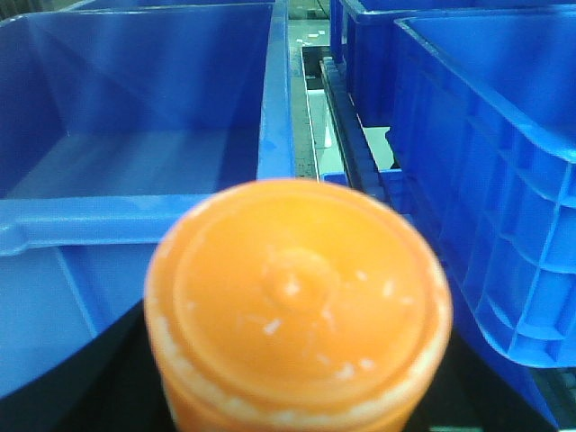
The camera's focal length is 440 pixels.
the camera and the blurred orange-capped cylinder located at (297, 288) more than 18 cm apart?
No.

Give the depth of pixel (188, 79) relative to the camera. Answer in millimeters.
606 mm.

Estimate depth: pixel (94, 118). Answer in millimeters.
639 mm.

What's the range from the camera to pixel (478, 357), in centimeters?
8.8 cm.

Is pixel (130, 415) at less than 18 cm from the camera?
Yes.

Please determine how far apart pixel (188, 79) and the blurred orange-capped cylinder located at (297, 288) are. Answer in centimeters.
57.2 cm.

